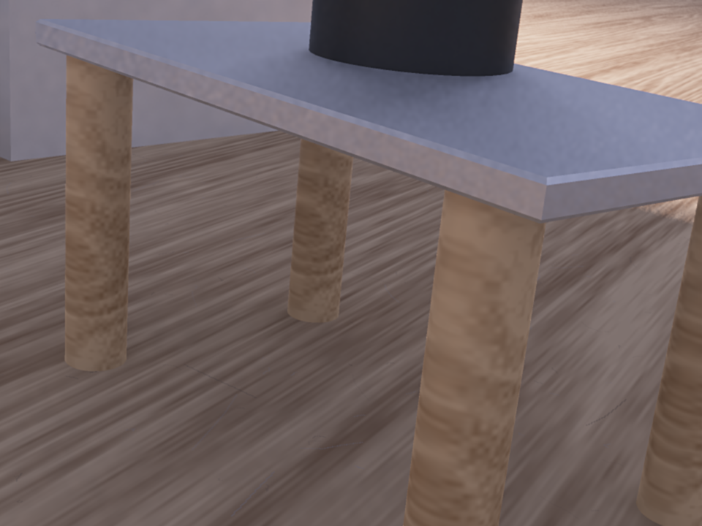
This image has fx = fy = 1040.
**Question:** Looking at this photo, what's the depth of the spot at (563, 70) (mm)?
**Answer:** 1186 mm

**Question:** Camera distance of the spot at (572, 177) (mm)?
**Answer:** 176 mm

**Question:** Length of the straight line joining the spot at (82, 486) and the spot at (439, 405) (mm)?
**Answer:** 112 mm

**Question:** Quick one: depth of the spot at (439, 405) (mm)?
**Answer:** 201 mm

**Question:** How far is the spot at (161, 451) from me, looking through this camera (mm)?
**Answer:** 287 mm

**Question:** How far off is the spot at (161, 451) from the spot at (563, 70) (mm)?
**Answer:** 985 mm

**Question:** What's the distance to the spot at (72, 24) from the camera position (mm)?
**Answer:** 308 mm

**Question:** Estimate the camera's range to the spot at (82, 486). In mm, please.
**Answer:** 267 mm

